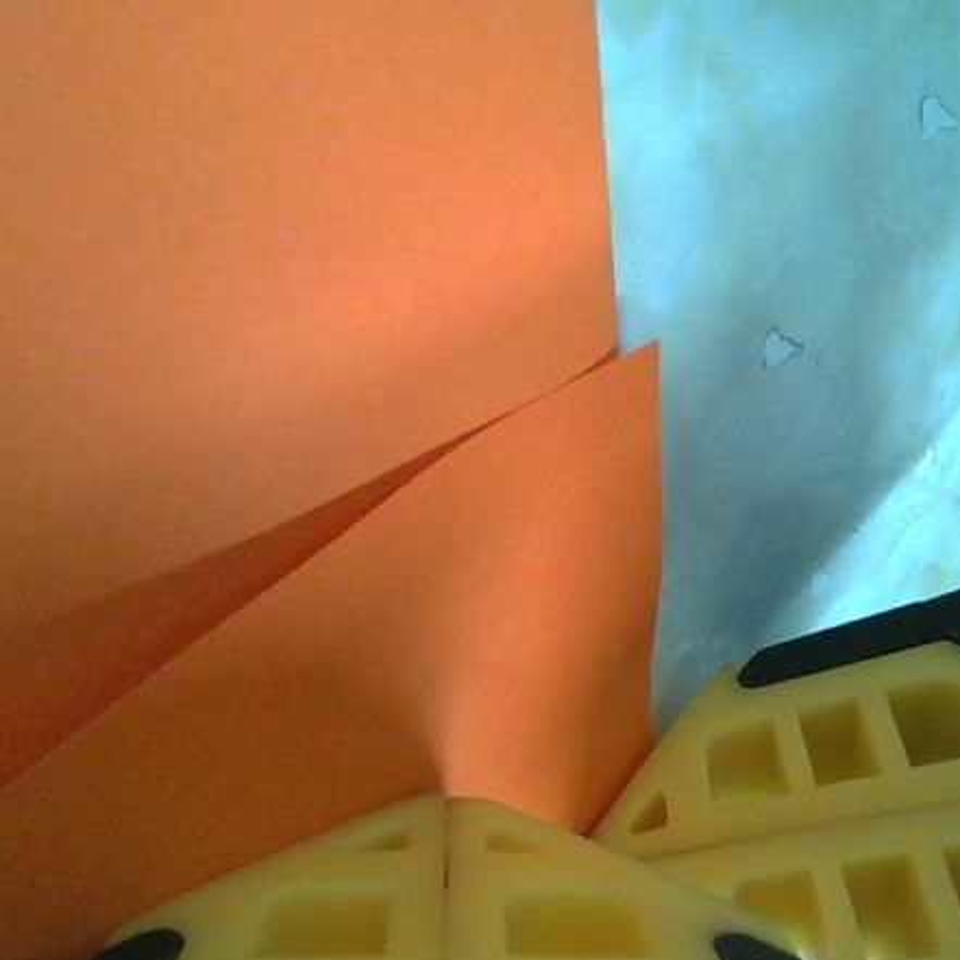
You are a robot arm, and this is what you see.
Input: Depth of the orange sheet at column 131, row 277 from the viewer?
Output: 2.2 inches
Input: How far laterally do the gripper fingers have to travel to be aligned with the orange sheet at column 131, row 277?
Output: left 0.8 inches
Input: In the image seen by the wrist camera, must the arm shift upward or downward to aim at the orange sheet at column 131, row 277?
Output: up
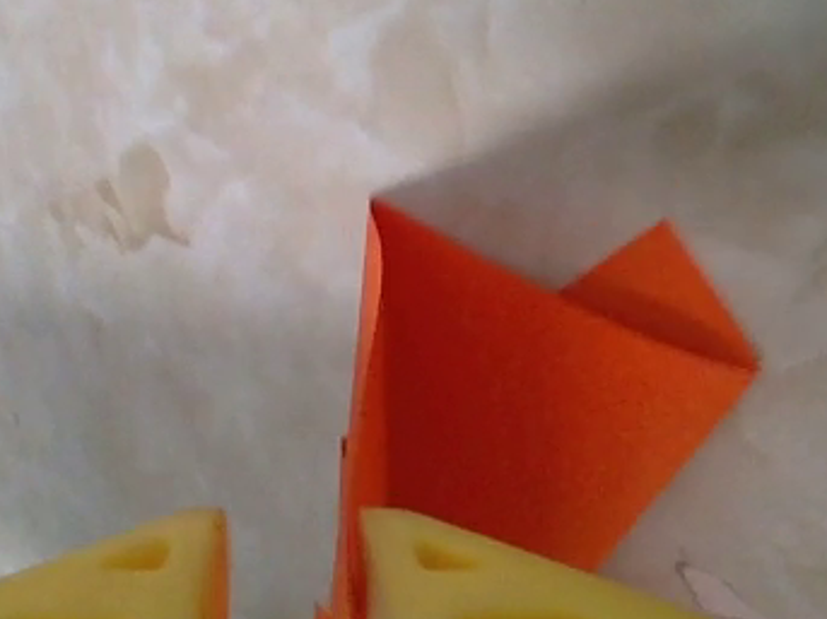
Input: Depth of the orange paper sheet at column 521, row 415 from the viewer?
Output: 6.0 inches
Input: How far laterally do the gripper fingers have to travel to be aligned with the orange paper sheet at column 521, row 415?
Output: right 1.4 inches
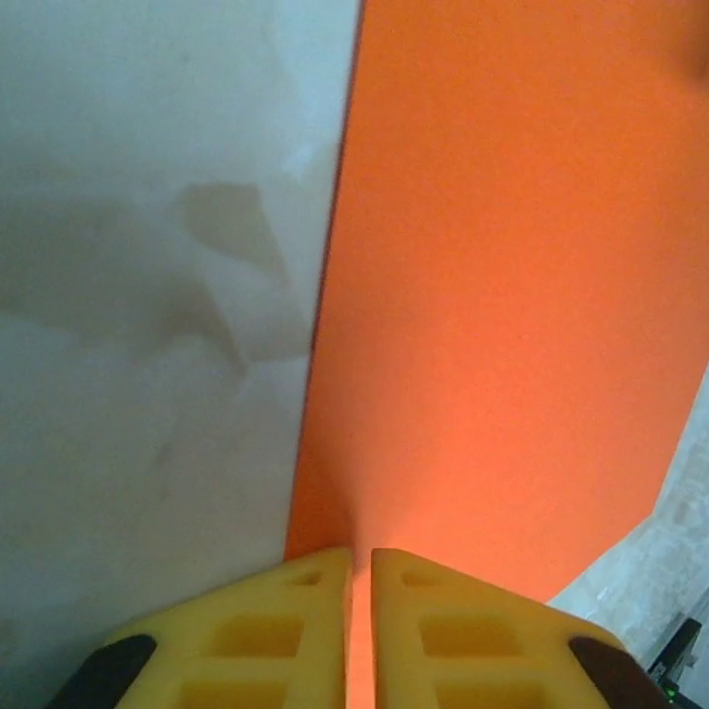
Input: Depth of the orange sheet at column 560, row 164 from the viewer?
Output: 3.8 inches
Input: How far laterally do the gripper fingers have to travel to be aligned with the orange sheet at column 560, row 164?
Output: right 1.3 inches
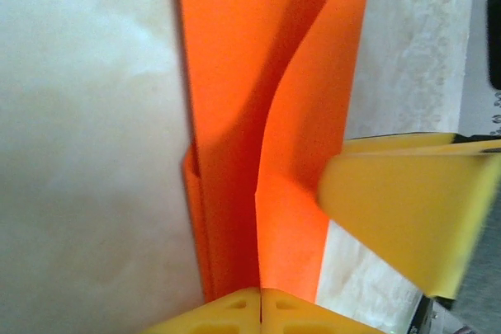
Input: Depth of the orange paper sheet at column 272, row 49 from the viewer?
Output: 3.6 inches
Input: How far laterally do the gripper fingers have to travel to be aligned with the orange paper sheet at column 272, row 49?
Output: right 0.1 inches
